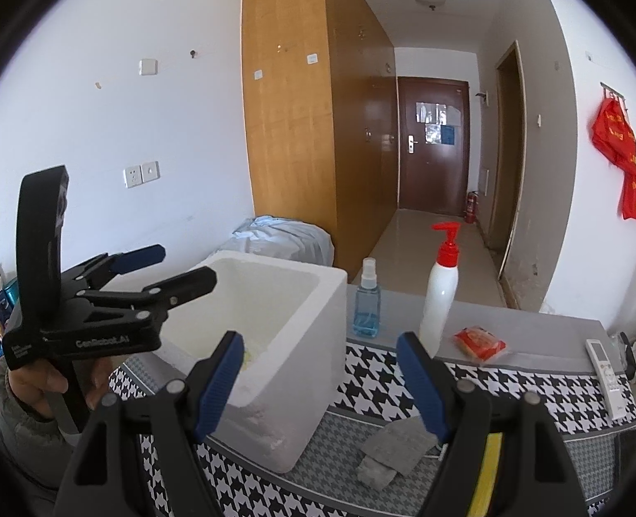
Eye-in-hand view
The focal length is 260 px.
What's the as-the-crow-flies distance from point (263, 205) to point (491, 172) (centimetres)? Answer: approximately 250.9 centimetres
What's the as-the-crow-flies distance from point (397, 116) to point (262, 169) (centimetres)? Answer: approximately 260.1 centimetres
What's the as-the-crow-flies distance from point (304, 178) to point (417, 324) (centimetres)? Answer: approximately 120.2 centimetres
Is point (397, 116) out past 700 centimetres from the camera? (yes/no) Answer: no
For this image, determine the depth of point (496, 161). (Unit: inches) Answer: approximately 81.0 inches
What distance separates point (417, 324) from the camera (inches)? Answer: approximately 15.9 inches
